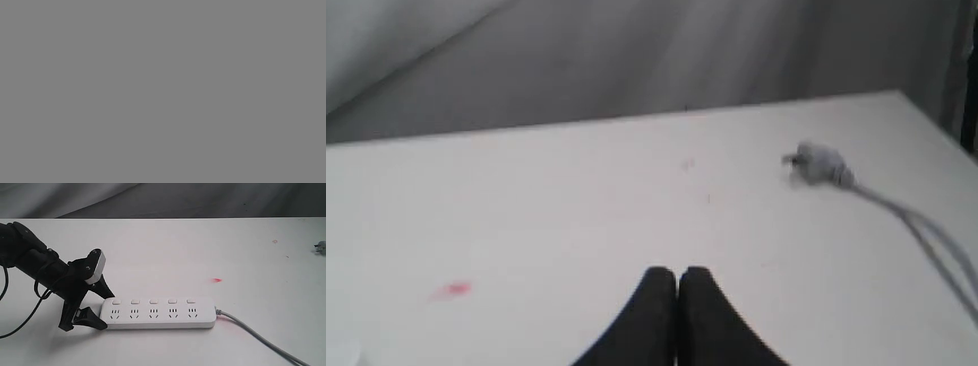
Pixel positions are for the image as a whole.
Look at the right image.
The plug at (817,164) is located 0.427 metres from the end effector's fingertips.
